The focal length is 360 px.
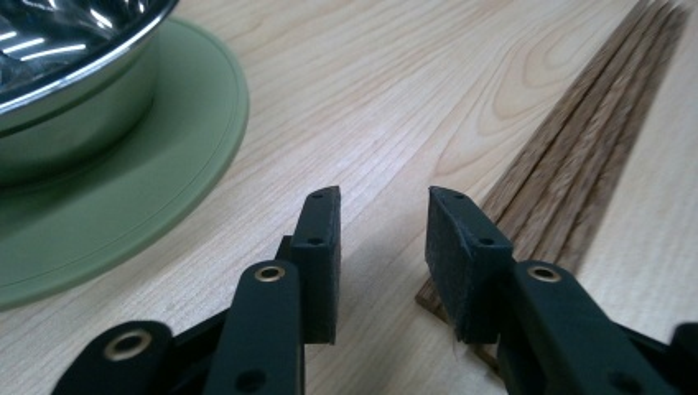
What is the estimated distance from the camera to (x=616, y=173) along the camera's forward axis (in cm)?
16.5

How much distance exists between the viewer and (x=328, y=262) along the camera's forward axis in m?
0.07

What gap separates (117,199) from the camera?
13.0cm

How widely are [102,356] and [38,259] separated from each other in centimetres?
9.0

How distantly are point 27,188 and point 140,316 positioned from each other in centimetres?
6.7

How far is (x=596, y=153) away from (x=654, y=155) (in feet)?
0.09

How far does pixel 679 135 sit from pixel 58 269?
272 millimetres

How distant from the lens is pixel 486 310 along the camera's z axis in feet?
0.25

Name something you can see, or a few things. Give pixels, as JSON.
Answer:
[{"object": "steel bowl", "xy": [58, 50]}]

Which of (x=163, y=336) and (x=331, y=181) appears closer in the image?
(x=163, y=336)

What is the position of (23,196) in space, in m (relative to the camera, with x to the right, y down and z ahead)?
(-0.116, 0.000, 0.126)

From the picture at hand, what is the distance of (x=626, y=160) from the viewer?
169mm

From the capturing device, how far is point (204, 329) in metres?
0.06

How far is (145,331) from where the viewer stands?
0.06 m

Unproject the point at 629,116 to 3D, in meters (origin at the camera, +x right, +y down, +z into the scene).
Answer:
(0.148, -0.043, 0.188)

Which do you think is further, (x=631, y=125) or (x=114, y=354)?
(x=631, y=125)

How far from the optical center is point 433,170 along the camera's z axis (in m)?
0.17
